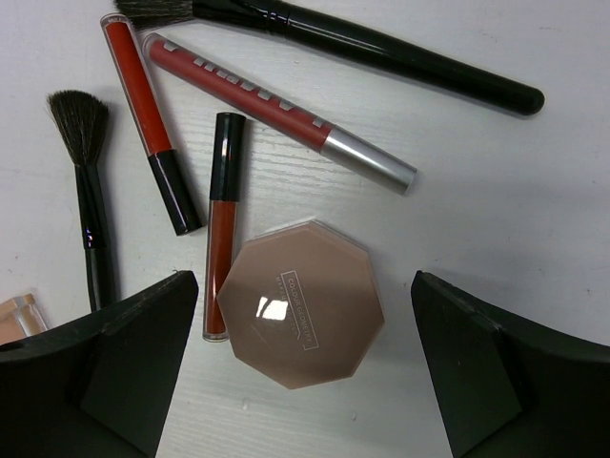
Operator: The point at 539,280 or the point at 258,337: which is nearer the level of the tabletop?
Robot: the point at 539,280
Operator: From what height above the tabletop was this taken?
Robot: 16.8 centimeters
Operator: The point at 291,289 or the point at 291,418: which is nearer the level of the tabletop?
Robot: the point at 291,418
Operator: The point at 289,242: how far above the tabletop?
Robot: 2.7 centimeters
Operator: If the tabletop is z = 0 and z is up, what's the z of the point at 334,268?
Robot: 2.7 centimeters
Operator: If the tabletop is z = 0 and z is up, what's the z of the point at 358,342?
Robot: 2.7 centimeters
